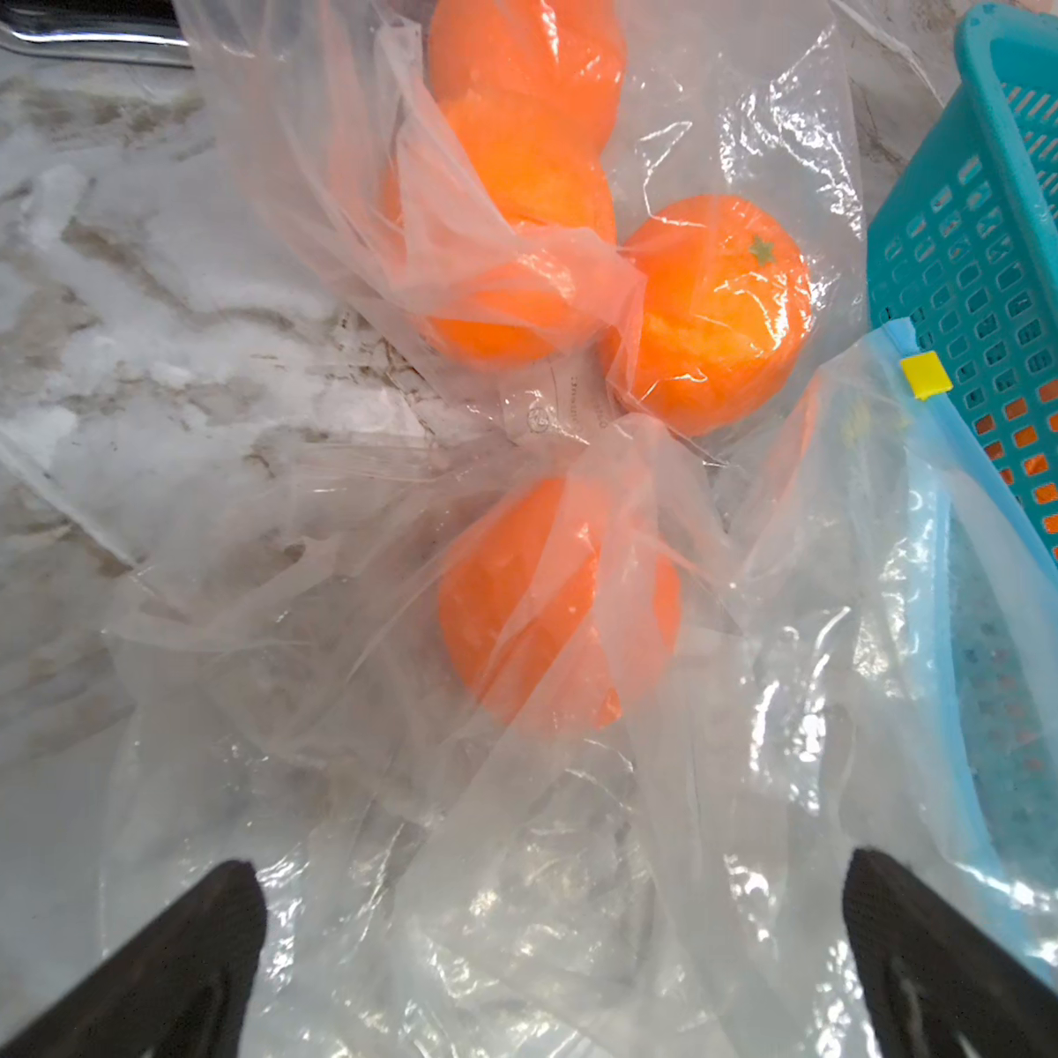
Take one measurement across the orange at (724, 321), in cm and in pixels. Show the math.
True size: about 5.5 cm
Edge pixels: (647, 283), (796, 358)
Size in pixels = sqrt((796 - 647)^2 + (358 - 283)^2) = 167 px
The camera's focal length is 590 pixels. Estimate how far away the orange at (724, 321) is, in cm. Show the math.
Distance from the camera = focal length * true size / size in pixels = 590 * 5.5 / 167 = 19.4 cm
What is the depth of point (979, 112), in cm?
20.7
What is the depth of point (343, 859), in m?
0.17
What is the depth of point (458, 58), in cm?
17.5
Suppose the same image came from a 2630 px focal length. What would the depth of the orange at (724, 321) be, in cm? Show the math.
Distance from the camera = focal length * true size / size in pixels = 2630 * 5.5 / 167 = 86.6 cm
